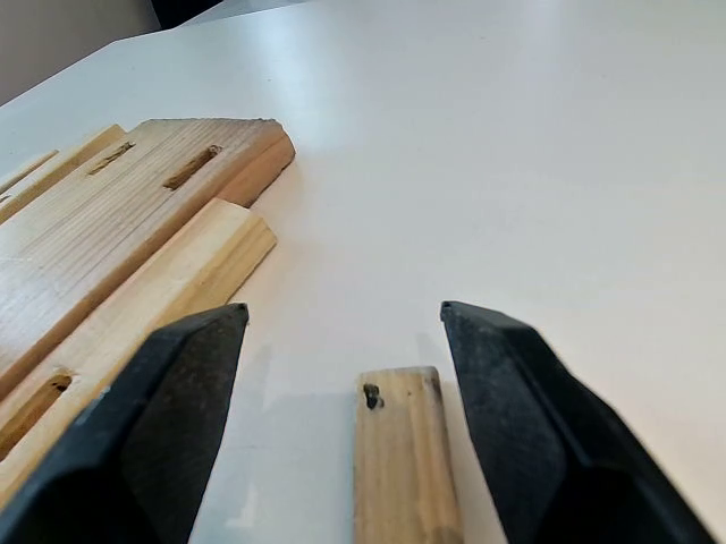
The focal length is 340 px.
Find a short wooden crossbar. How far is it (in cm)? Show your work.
Pixel: (403, 455)
Edge pixels: (354, 455), (449, 455)
Span in the image = 449 - 354 = 95 px
Real span ≈ 2.5 cm
Distance = focal length × real span / span in the image = 340 × 2.5 / 95 = 8.9 cm
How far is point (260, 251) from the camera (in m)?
0.17
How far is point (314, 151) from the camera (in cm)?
22.1
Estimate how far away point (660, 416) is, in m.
0.09
